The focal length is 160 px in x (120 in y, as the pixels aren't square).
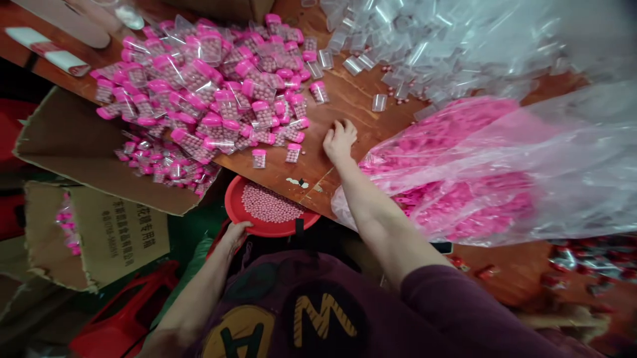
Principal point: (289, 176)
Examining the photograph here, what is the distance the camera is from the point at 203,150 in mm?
421

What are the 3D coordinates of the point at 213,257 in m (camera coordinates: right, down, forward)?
(-0.184, 0.262, 0.381)

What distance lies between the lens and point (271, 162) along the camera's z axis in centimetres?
46.2

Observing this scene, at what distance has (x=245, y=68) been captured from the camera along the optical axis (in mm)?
318

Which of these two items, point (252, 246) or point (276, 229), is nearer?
point (252, 246)

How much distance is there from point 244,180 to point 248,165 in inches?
5.54

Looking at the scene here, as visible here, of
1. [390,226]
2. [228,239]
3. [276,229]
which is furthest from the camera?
[276,229]

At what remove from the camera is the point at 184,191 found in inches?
27.18

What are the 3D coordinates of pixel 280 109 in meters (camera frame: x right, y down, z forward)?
(-0.022, -0.216, 0.384)

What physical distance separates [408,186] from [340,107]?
337 mm

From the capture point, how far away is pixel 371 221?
278mm

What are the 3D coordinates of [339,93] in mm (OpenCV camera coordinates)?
(140, -306, 438)

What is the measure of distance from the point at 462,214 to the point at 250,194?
2.112 feet

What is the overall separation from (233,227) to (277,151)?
1.068 feet

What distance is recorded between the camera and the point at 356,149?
1.535 feet

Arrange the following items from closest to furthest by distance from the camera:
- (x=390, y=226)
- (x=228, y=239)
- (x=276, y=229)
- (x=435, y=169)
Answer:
1. (x=390, y=226)
2. (x=435, y=169)
3. (x=228, y=239)
4. (x=276, y=229)

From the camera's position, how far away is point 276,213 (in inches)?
22.94

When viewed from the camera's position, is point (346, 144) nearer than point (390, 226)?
No

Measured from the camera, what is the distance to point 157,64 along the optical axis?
0.978 ft

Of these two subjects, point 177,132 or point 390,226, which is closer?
point 390,226

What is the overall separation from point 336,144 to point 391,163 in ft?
0.615

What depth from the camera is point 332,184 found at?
483mm

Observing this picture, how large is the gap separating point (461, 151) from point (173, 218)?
5.506 ft
